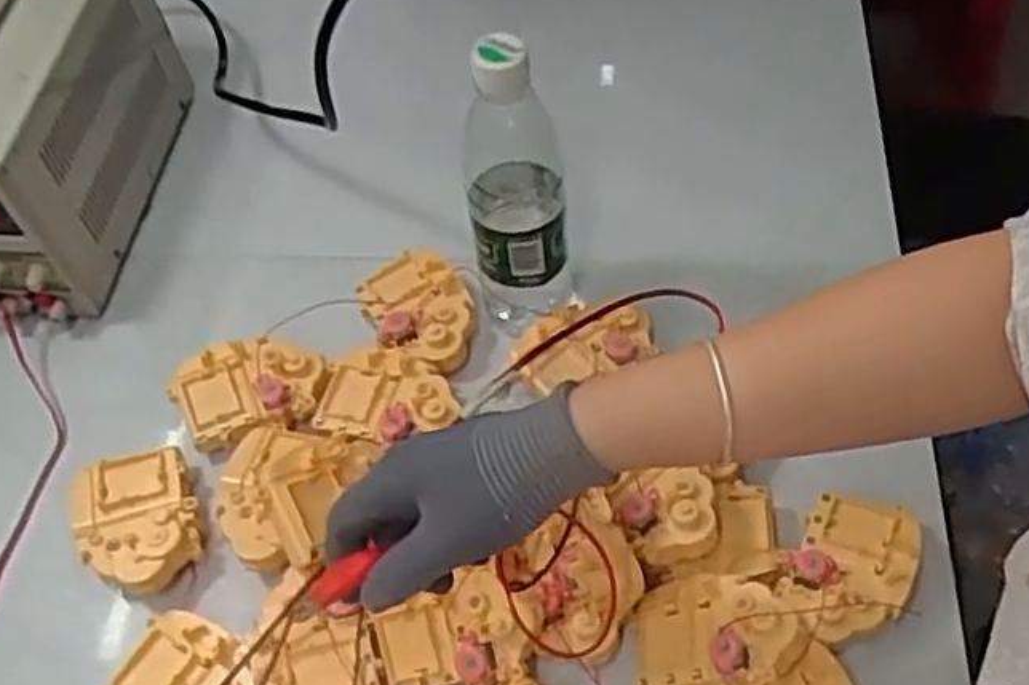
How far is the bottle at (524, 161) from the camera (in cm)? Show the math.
Edges: (498, 32), (528, 319)
True size ~ 18.5 cm
Size in the image = sqrt((528 - 498)**2 + (319 - 32)**2) = 289 px
Focal length ~ 990 px
Depth = focal length * true size / size in the image = 990 * 18.5 / 289 = 63.4 cm
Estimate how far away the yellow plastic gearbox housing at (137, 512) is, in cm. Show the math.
Edges: (137, 453), (137, 596)
True size ~ 9.2 cm
Size in the image = 596 - 453 = 143 px
Depth = focal length * true size / size in the image = 990 * 9.2 / 143 = 63.7 cm
